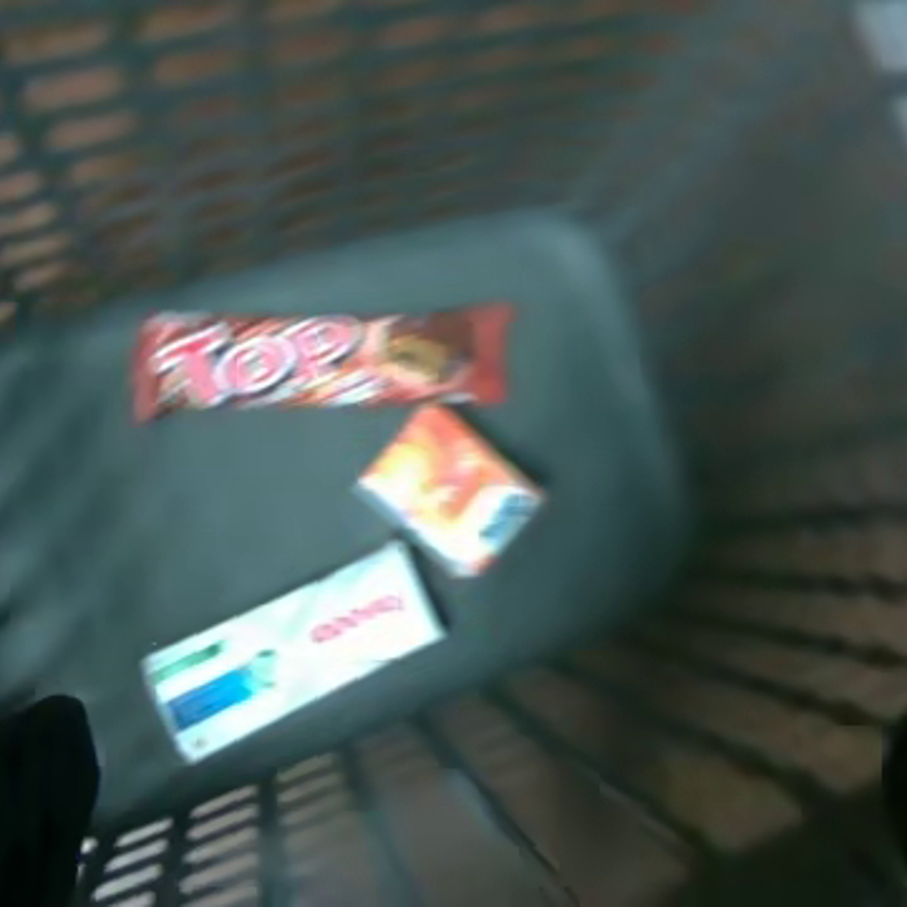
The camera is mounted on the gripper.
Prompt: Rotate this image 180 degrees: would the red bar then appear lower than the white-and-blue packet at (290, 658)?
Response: yes

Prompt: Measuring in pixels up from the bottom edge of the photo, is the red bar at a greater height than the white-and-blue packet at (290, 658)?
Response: yes

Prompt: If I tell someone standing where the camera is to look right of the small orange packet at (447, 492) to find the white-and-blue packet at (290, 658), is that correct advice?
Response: no

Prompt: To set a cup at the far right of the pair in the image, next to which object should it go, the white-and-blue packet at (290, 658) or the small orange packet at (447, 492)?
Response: the small orange packet

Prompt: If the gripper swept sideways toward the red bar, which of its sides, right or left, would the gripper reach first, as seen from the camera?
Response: right

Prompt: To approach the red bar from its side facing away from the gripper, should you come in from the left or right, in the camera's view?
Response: left

